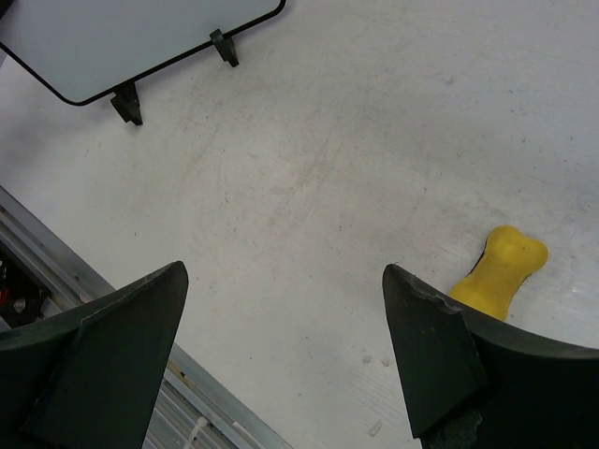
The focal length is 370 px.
Give me the depth of pixel (473, 148).
30.0 centimeters
Tell me the distance between pixel (502, 131) and pixel (473, 148).
2.5 centimeters
Would you say pixel (9, 161) or pixel (123, 263) is farther from the camera?
Pixel (9, 161)
